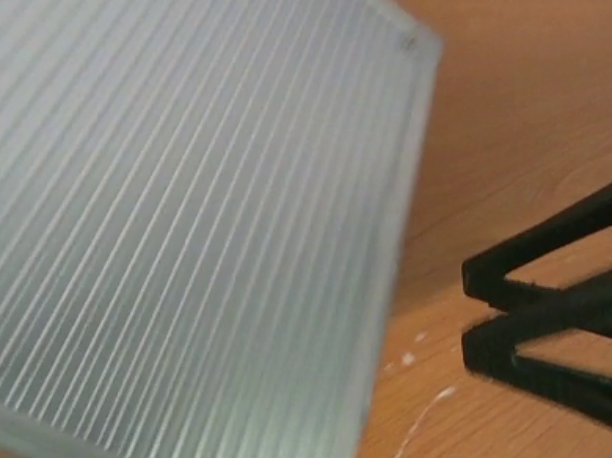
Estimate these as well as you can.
(1) How far into the scene is pixel (441, 201), counting from the camera, in cm?
Solution: Approx. 32.0 cm.
(2) Which one is farther, camera-wise: pixel (121, 179) or pixel (83, 447)?
Solution: Pixel (121, 179).
(3) Checking: how far is pixel (60, 265) from my camera right now, in cm?
Solution: Approx. 13.1 cm.
(4) quick q: pixel (561, 60) under 100 cm from the cam?
Solution: Yes.
(5) Determine whether pixel (98, 352) or pixel (327, 206) is closer to the camera.
Solution: Pixel (98, 352).
